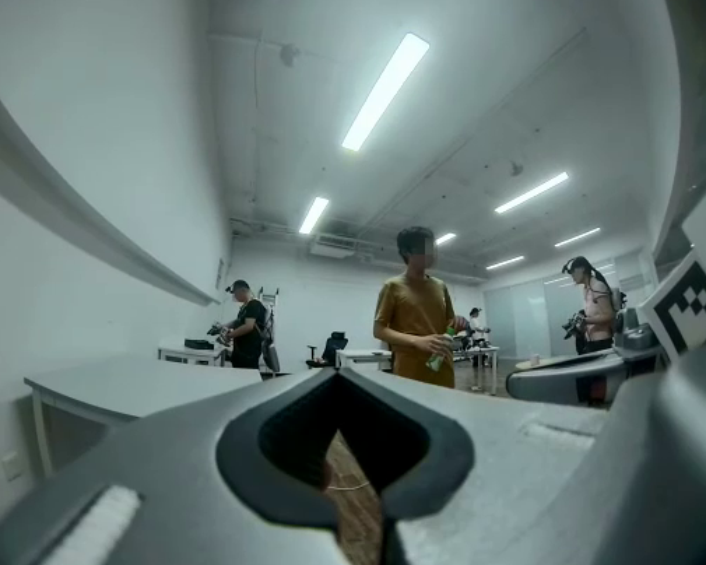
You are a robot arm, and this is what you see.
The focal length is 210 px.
Distance of point [188, 350] from the lens (metres)? Roughly is fine. Answer in JSON.
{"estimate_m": 1.7}

Is point [316, 178] farther from the camera than point [210, 202], or is it the other way around? Answer in JSON.
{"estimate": "point [316, 178]"}

Judge whether point [362, 318] lies more than 3 metres away from the camera. Answer in JSON.
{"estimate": true}

Which one is more distant from the lens: point [189, 216] or point [456, 185]? Answer in JSON.
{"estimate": "point [456, 185]"}

What is the direct line distance between point [499, 171] and point [316, 178] (metres)? Roughly is fine. Answer in JSON.
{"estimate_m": 3.1}

What distance separates point [499, 171] from the camera (metres)? Roughly is fine. Answer in JSON.
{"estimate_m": 3.0}

Could you tell me how far apart point [362, 318] and point [189, 216] really are (metres)? Roughly is fine. Answer in JSON.
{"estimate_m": 4.2}

